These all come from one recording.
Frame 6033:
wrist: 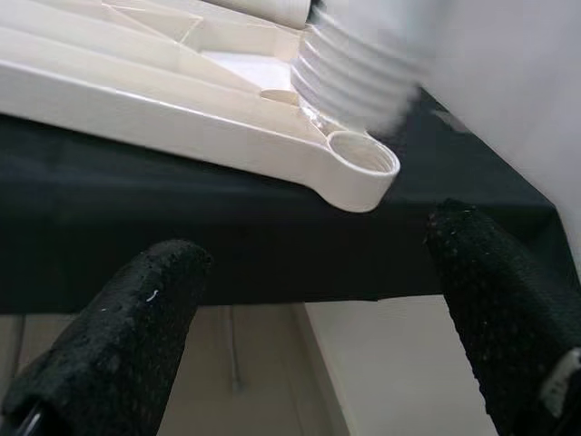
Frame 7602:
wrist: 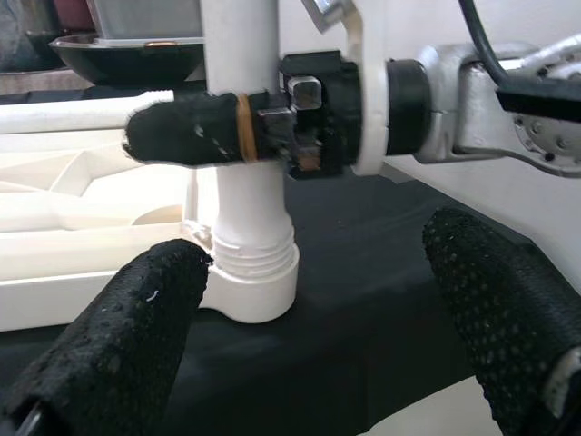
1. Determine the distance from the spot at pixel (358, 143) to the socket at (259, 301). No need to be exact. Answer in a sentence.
The estimated distance from the socket at (259, 301) to the spot at pixel (358, 143) is 4 inches.
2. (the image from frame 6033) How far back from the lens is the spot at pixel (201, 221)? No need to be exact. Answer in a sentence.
The image puts the spot at pixel (201, 221) at a depth of 8 inches.
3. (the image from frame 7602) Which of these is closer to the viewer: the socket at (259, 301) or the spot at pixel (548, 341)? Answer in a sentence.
Between the socket at (259, 301) and the spot at pixel (548, 341), the lens is nearest to the spot at pixel (548, 341).
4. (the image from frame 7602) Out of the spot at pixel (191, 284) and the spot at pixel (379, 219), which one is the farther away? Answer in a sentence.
Measured from the camera, the farther of the spot at pixel (191, 284) and the spot at pixel (379, 219) is the spot at pixel (379, 219).
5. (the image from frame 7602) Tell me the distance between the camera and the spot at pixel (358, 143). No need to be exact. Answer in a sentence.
The depth of the spot at pixel (358, 143) is 6 inches.
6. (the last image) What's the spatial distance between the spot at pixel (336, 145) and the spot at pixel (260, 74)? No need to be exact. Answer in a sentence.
distance from the spot at pixel (336, 145) to the spot at pixel (260, 74) is roughly 2 inches
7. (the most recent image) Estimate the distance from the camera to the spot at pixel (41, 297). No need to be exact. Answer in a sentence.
The distance between the camera and the spot at pixel (41, 297) comes out to 8 inches.
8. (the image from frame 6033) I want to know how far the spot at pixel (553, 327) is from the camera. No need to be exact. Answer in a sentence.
The spot at pixel (553, 327) has a depth from the camera of 2 inches.
